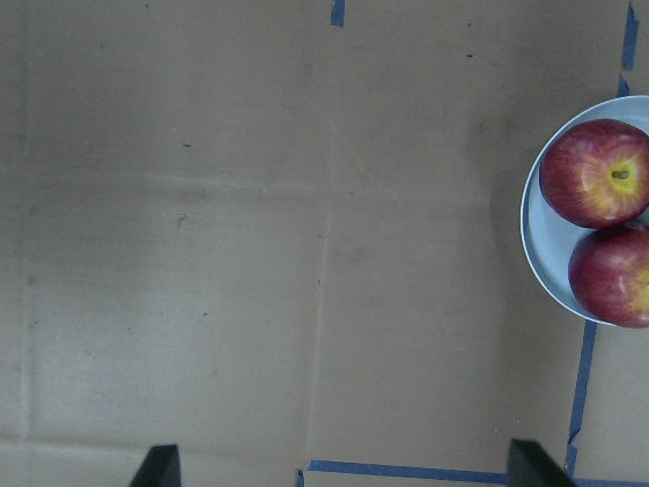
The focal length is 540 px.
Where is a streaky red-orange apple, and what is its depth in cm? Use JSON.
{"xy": [603, 169], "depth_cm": 36.8}
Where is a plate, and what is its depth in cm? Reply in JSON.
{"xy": [551, 237], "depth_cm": 43.6}
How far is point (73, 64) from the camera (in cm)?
42.7
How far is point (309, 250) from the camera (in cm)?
44.6
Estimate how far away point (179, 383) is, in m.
0.460
